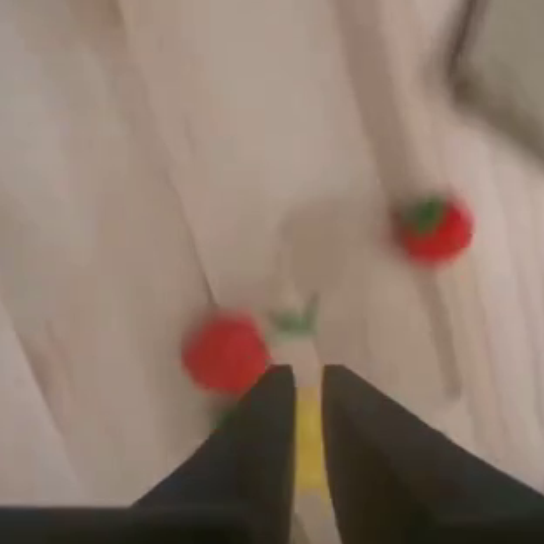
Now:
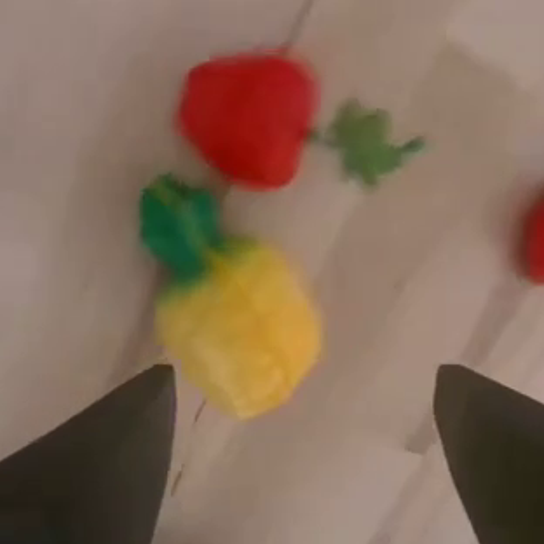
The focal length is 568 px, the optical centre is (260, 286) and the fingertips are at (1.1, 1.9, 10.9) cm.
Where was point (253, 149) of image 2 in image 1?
[242, 368]
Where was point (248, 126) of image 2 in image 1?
[232, 362]
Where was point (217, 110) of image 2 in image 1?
[212, 370]
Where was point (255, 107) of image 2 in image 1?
[229, 352]
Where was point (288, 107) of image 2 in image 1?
[244, 342]
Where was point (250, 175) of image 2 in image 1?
[247, 380]
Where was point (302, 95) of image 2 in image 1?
[246, 330]
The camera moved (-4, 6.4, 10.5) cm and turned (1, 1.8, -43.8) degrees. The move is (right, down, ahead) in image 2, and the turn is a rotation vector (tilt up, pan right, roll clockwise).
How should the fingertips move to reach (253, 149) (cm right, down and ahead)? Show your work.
Same point in image 1: (242, 368)
Lens distortion: small
Without the rotation = (242, 368) rotated by (-1, -1.8, 43.8) degrees = (170, 335)
Disparity in y = 335 − 149 = 186 px
Pixels from centre = 335 − 286 = 49 px
Depth = (focal length × move down − pixels from centre × move ahead) ÷ disparity = (568 × 6.4 − 49 × 10.5) ÷ 186 = (3635.2 − 514.5) ÷ 186 = 3120.7 ÷ 186 = 16.8 cm
Right of the camera = (x − centre x) × depth ÷ focal length = (253 − 260) × 16.8 ÷ 568 = -0.2 cm
Down from the camera = (y − centre y) × depth ÷ focal length = (149 − 286) × 16.8 ÷ 568 = -4.1 cm
Offset = (right, down, depth) − fingertips = (-0.2, -4.1, 16.8) − (1.1, 1.9, 10.9) = (-1.3, -6.0, 5.9) cm
Would closing now pinch that exact spot? no
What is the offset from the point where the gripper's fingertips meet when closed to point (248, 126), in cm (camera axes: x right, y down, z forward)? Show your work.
Same point in image 1: (232, 362)
Lens distortion: small
Without the rotation = (232, 362) rotated by (-1, -1.8, 43.8) degrees = (167, 324)
Disparity in y = 324 − 126 = 198 px
Pixels from centre = 324 − 286 = 38 px
Depth = (focal length × move down − pixels from centre × move ahead) ÷ disparity = (568 × 6.4 − 38 × 10.5) ÷ 198 = (3635.2 − 399) ÷ 198 = 3236.2 ÷ 198 = 16.3 cm
Right of the camera = (x − centre x) × depth ÷ focal length = (248 − 260) × 16.3 ÷ 568 = -0.3 cm
Down from the camera = (y − centre y) × depth ÷ focal length = (126 − 286) × 16.3 ÷ 568 = -4.6 cm
Offset = (right, down, depth) − fingertips = (-0.3, -4.6, 16.3) − (1.1, 1.9, 10.9) = (-1.4, -6.5, 5.4) cm
Would closing now pinch that exact spot? no
